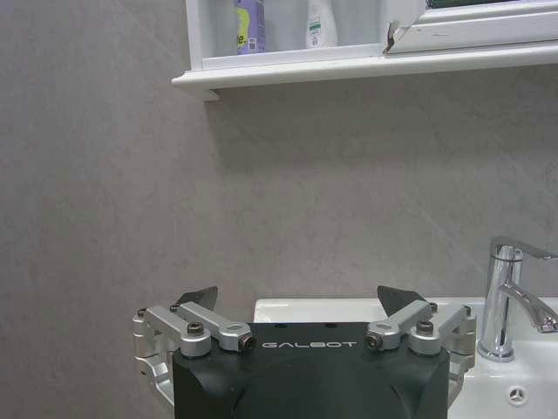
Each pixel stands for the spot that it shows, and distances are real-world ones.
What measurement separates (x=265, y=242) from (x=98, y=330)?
1.323 feet

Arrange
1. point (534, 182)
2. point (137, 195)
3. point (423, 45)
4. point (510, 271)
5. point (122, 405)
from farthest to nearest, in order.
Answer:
point (122, 405)
point (137, 195)
point (534, 182)
point (510, 271)
point (423, 45)

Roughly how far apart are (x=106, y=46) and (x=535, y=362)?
877 mm

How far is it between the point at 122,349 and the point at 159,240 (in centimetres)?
25.3

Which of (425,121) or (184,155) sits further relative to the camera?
(184,155)

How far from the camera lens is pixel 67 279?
0.689m

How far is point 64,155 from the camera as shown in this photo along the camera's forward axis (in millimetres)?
647

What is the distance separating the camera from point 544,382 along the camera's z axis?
485mm

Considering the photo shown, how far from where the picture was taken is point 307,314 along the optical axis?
1.962 feet

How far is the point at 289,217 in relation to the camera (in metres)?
0.610

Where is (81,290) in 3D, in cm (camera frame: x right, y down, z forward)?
(-40.5, 15.5, 68.9)

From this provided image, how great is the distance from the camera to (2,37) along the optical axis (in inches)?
24.68

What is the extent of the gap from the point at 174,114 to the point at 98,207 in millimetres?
235

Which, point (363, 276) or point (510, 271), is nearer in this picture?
point (510, 271)

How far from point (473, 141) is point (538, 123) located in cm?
9.9

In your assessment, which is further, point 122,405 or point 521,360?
point 122,405

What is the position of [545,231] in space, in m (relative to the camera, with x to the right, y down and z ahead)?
(0.438, 0.030, 0.564)

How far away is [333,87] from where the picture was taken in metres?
0.566

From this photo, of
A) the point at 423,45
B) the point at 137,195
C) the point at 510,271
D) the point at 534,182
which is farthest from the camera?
the point at 137,195

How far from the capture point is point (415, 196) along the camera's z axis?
579mm

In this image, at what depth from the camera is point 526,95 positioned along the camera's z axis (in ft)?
1.751

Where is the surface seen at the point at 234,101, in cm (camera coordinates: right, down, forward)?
(-8.0, -19.3, 58.9)

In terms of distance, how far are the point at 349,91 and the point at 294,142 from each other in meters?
0.123
